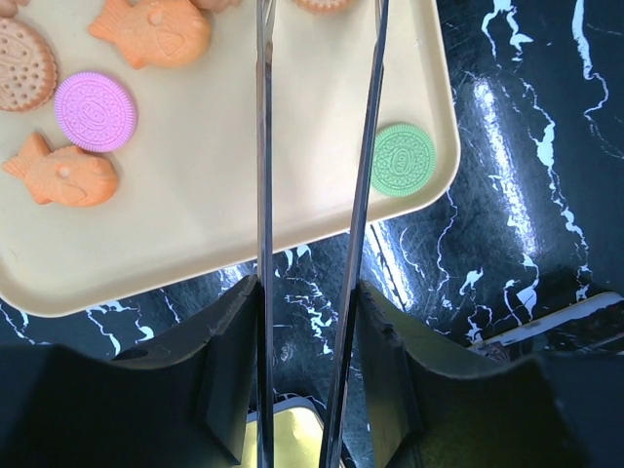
to avoid bumping into the yellow tray at (x=178, y=221), should the gripper go left or right? Answer: Right.
In this image, should the gripper shift left or right to widen the gap between itself and the orange cookie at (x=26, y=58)? Answer: Right.
Does a 16cm forward stroke of the gripper carry the fingertips past the orange cookie? Answer: Yes.
To head to the yellow tray at (x=178, y=221), should the orange cookie move down or up in the image? Answer: Down.
Would the gripper fingertips overshoot the yellow tray at (x=178, y=221) given a forward move of 4cm? Answer: No.
